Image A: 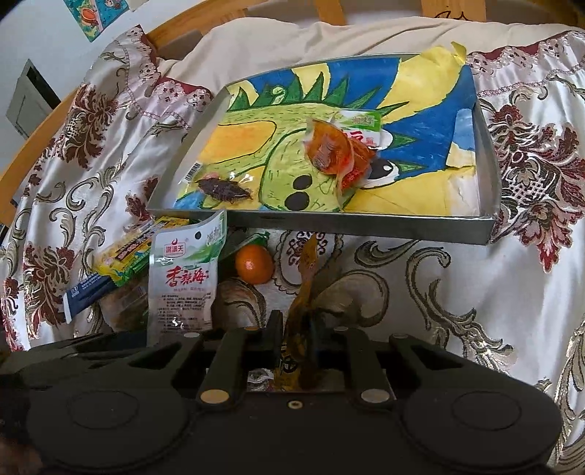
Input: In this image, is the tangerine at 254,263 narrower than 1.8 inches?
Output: yes
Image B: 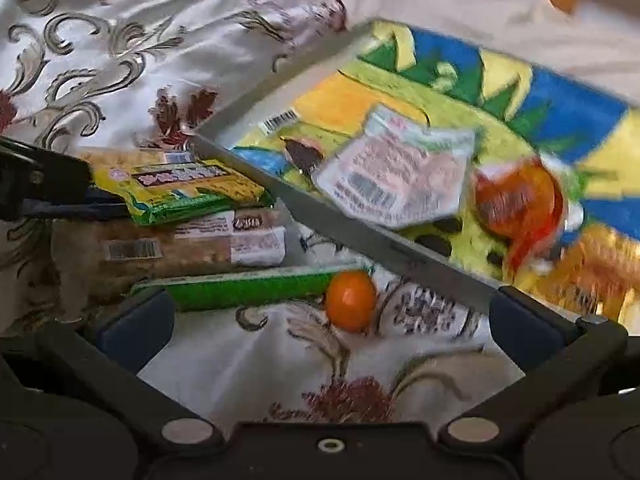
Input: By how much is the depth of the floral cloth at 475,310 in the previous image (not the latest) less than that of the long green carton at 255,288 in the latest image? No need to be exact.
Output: 5 inches
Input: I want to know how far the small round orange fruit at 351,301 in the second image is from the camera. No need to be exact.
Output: 10 inches
